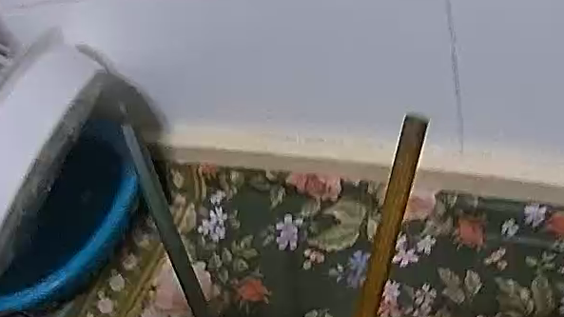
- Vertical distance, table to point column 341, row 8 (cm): 14.4
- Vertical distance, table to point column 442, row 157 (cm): 3.9
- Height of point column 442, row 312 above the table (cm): 0.0
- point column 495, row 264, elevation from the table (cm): 0.0
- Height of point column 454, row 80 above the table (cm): 9.7
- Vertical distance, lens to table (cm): 30.6
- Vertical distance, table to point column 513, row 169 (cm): 3.8
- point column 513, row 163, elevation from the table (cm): 3.9
